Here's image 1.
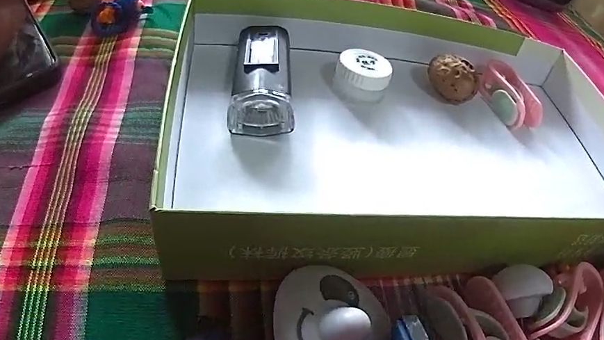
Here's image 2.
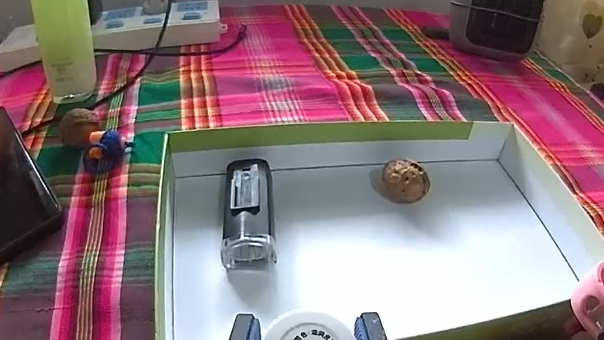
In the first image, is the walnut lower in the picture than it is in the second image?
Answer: No.
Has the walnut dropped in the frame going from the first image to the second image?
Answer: Yes.
